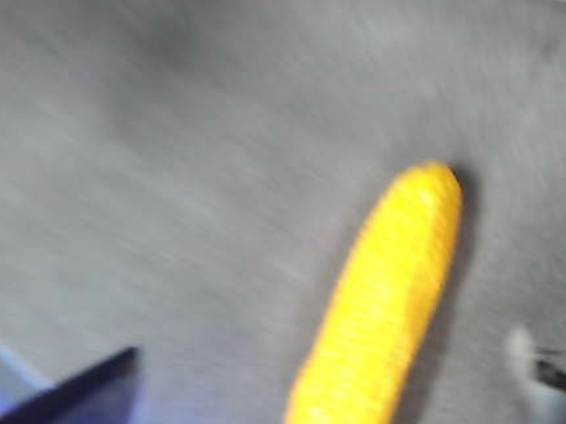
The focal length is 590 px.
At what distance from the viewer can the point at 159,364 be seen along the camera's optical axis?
286mm

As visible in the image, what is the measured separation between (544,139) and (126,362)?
0.218 metres

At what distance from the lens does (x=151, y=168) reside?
318 millimetres

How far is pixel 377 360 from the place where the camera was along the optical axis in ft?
0.738

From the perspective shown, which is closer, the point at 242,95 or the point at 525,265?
the point at 525,265

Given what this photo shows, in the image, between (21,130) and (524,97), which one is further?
(21,130)

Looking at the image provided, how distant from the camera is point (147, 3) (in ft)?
1.149

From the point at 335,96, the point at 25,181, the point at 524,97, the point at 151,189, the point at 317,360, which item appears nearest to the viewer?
the point at 317,360

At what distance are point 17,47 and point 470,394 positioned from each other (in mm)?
322

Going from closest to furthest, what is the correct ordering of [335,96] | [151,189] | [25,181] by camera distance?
[335,96], [151,189], [25,181]

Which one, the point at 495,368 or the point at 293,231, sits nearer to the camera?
the point at 495,368

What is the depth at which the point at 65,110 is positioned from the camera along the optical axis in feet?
1.142

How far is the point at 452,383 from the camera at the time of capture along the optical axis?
24.0 centimetres

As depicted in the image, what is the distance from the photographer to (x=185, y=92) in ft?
1.063

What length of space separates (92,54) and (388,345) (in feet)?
0.789

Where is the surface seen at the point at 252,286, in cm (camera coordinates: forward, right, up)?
(28.1, -1.4, -3.6)

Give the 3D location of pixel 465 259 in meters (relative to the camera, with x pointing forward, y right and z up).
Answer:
(0.252, 0.079, -0.020)

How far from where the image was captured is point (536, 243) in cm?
24.3

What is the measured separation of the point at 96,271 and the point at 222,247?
70 mm

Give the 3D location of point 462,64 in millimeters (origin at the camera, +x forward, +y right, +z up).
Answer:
(276, 84, 69)

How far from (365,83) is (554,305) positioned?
5.34 inches

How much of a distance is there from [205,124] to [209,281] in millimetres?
83

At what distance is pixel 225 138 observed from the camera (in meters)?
0.308
